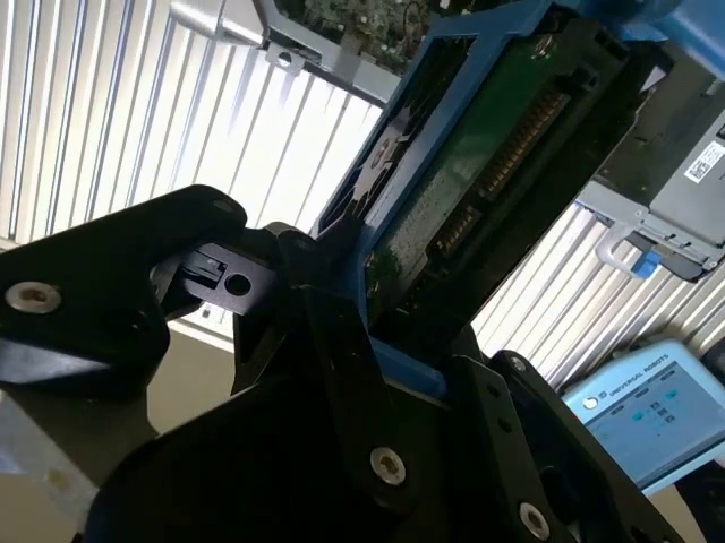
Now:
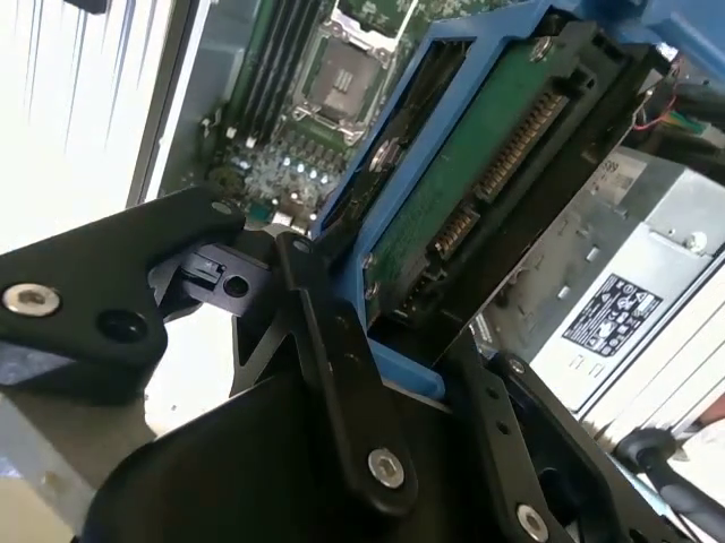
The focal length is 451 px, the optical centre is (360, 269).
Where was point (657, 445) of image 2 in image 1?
out of view
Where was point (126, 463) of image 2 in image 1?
on the gripper
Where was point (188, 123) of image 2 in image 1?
out of view
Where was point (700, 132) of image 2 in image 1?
out of view
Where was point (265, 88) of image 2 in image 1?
out of view
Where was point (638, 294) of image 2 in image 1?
out of view
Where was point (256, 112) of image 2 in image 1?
out of view
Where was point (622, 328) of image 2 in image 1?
out of view
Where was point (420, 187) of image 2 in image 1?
moved
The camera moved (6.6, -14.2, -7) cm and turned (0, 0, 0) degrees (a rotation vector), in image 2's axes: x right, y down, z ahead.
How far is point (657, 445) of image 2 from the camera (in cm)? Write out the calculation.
Match in image 1: out of view, so can't triangulate
Depth: about 60.7 cm
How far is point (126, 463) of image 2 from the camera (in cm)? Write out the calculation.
Match in image 1: it moves with the camera, so can't triangulate
Depth: about 5.8 cm
